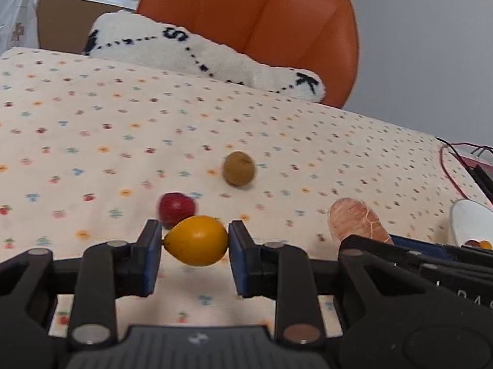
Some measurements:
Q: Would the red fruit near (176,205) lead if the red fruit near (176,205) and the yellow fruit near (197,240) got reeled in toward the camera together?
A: no
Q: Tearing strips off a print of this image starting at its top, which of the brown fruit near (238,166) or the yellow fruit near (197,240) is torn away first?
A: the brown fruit
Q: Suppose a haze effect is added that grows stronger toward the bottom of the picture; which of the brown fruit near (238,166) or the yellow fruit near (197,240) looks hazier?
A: the yellow fruit
